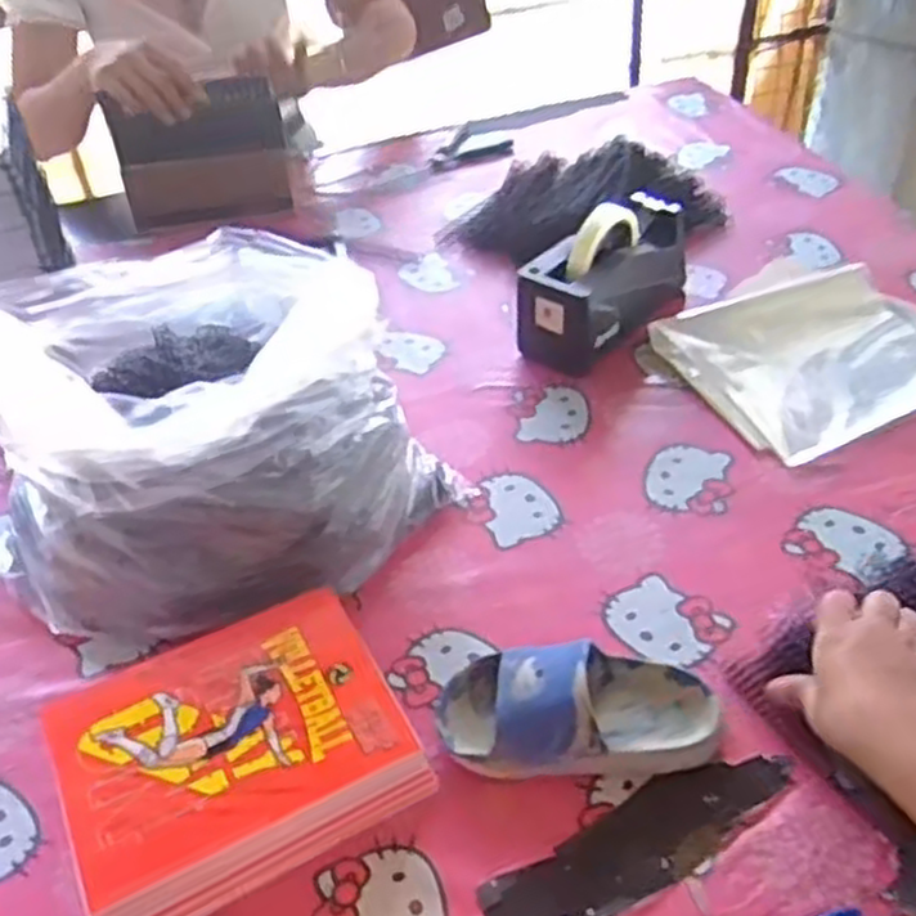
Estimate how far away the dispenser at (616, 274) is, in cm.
91.1
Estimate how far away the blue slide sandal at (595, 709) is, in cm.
59.5
